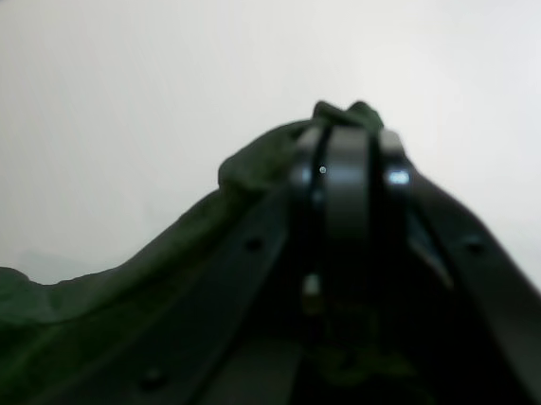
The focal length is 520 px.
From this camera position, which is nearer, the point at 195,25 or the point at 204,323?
the point at 204,323

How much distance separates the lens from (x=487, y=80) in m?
0.226

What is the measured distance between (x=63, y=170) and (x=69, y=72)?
7.3 centimetres

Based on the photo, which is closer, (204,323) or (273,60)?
(204,323)

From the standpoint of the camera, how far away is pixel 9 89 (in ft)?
1.178

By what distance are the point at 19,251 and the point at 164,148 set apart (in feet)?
0.293

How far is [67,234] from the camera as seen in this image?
0.284 metres

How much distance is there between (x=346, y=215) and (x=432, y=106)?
0.157 meters

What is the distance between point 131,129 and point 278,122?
0.286 feet

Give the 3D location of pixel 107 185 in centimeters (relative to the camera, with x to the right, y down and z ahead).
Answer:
(-8.2, -0.9, 28.9)

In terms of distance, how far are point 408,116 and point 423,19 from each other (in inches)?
2.36

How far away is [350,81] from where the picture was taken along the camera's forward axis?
256 mm

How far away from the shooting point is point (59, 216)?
0.292 meters

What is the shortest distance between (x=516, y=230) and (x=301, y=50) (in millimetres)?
149

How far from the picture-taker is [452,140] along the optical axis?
0.220 meters

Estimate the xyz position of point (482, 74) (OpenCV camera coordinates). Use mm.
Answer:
(99, -60, 228)

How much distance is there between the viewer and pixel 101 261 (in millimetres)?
267

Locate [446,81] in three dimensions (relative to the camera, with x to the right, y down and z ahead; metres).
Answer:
(0.083, -0.057, 0.234)

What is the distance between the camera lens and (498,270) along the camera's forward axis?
73 mm

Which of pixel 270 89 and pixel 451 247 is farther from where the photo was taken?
pixel 270 89

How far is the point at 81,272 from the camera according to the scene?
0.268 m
